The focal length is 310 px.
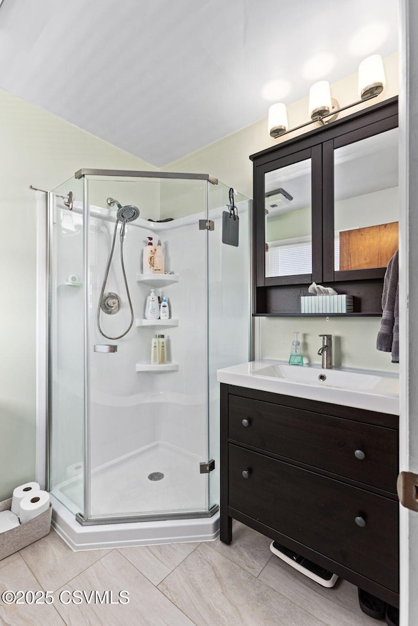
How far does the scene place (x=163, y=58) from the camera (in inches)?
62.2

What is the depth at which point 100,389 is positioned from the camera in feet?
5.78

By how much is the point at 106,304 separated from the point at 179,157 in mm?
1477

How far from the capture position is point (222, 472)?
5.28 feet

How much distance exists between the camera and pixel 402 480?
473mm

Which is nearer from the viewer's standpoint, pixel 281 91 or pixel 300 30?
pixel 300 30

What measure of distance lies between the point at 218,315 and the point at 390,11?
1.56m

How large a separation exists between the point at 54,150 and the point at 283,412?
2.10 m

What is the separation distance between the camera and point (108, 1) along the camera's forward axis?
4.22 feet

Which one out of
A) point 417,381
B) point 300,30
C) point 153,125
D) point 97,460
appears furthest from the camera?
point 153,125

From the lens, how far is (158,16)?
135cm

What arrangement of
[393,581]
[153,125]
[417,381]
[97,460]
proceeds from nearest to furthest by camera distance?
[417,381]
[393,581]
[97,460]
[153,125]

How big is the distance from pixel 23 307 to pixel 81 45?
1401mm

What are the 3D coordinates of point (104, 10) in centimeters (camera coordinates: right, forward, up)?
(-44, 133, 129)

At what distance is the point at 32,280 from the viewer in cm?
192

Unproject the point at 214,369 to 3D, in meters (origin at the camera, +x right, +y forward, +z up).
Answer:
(0.03, 1.80, -0.32)

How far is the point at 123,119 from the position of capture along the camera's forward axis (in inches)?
81.4

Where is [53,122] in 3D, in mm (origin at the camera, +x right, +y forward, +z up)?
(-1001, 2021, 1233)

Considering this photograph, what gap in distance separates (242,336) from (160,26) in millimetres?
1617

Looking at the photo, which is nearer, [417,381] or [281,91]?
[417,381]

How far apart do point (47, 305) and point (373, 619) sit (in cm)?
220

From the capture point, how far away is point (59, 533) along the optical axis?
1.67m

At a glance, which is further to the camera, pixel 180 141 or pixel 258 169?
pixel 180 141
